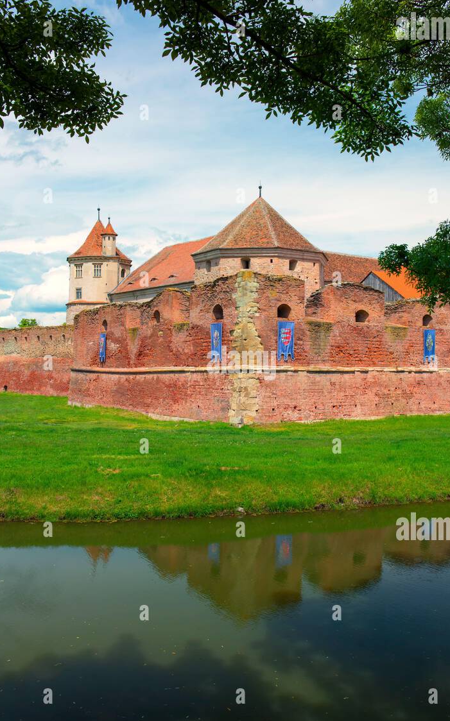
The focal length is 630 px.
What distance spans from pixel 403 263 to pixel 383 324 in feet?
53.4

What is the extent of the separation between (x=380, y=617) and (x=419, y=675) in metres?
1.45

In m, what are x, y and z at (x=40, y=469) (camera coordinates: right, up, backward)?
(-3.62, -2.16, -12.33)

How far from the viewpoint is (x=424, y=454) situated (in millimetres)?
14919

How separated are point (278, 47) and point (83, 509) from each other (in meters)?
8.15

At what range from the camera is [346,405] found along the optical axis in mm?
22322

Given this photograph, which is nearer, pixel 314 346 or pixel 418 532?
pixel 418 532

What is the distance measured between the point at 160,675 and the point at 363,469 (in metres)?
8.27

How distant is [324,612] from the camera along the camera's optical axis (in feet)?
23.4

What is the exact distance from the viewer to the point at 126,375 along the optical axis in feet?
88.4

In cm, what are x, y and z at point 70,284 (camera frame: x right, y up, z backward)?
(-1510, 742, -6234)

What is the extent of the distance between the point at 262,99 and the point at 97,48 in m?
1.81

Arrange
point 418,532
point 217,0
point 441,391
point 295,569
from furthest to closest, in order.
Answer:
1. point 441,391
2. point 418,532
3. point 295,569
4. point 217,0

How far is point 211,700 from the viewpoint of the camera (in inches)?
203

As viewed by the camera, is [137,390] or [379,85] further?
[137,390]

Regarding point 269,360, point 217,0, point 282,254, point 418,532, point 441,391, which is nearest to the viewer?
point 217,0

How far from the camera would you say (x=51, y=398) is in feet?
127

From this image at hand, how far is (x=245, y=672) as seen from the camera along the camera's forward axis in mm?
5623

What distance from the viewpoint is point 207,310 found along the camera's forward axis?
73.6 ft

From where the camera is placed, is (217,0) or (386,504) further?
(386,504)

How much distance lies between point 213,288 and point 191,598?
15555mm

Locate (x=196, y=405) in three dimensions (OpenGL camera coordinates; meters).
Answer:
(-1.03, -1.59, -22.23)

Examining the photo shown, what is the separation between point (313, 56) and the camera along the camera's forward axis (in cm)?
557
